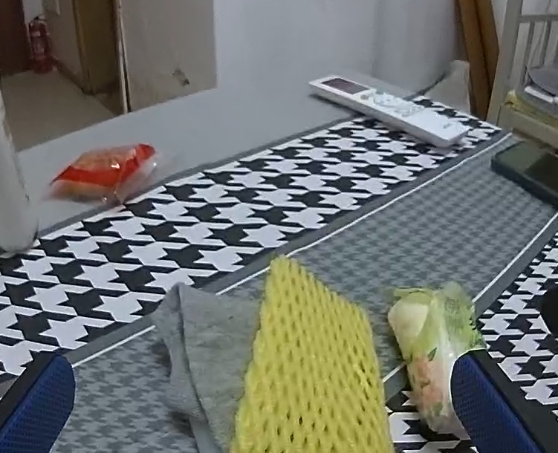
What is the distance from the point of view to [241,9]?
4.272ft

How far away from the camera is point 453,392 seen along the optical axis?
10.9 cm

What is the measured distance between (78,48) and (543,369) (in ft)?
9.609

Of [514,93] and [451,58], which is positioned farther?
[451,58]

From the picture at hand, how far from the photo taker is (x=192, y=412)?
18.3 cm

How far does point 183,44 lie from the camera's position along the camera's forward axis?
4.819ft

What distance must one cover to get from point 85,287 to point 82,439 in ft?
0.352

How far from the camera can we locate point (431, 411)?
18.1cm

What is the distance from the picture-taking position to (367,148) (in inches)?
16.38

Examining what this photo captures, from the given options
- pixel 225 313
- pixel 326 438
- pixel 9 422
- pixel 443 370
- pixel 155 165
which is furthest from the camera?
pixel 155 165

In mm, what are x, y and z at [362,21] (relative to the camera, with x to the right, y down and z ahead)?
(329, -797, 1635)

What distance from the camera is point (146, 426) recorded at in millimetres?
194

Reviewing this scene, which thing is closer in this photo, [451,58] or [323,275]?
[323,275]

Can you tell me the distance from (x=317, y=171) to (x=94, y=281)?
20.3cm

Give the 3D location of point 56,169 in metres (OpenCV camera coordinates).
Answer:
(-0.203, -0.052, 0.381)

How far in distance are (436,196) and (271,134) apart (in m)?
0.171

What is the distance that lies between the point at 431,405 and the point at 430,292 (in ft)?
0.193

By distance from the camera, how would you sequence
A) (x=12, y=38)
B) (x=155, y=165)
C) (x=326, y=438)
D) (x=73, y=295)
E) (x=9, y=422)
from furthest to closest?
(x=12, y=38) → (x=155, y=165) → (x=73, y=295) → (x=326, y=438) → (x=9, y=422)

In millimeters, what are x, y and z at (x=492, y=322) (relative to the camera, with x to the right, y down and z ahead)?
(127, 57, 246)

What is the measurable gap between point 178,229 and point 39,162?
18.9 centimetres

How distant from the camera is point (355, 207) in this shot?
33.9cm

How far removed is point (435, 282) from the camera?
0.274 m

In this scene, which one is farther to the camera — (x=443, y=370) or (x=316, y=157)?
(x=316, y=157)
